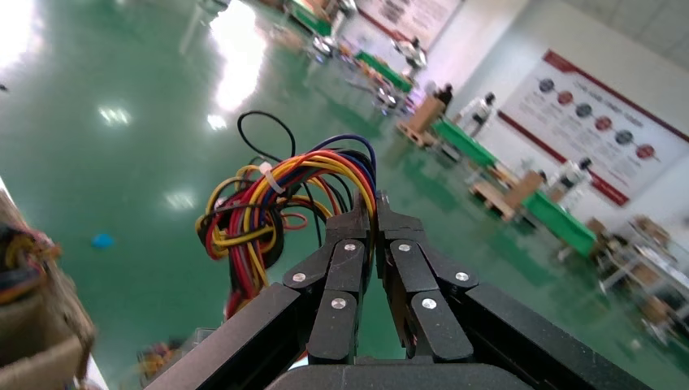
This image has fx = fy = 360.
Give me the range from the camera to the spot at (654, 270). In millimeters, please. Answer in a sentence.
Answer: In camera coordinates, the spot at (654, 270) has a depth of 4149 millimeters.
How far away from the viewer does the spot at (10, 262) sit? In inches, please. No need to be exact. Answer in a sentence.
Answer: In this image, the depth of the spot at (10, 262) is roughly 16 inches.
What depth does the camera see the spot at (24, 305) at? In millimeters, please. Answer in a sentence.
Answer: The camera sees the spot at (24, 305) at a depth of 400 millimeters.
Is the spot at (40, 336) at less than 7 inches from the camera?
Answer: Nope
